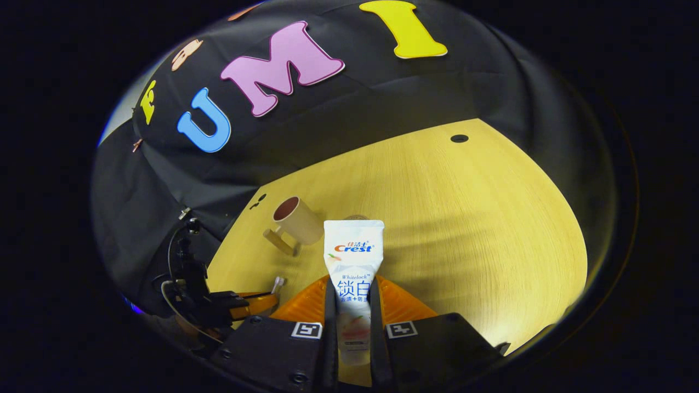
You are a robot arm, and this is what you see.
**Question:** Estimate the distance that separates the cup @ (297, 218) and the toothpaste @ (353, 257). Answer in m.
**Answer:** 0.233 m

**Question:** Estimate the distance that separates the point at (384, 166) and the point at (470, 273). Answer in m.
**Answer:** 0.368 m

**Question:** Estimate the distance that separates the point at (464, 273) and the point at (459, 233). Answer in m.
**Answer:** 0.072 m

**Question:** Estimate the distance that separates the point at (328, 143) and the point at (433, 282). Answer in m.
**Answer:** 0.584 m

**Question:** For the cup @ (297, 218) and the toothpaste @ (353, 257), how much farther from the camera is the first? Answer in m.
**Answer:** 0.208 m

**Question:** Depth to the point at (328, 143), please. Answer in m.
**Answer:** 0.619 m

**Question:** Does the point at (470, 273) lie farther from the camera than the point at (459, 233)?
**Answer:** No

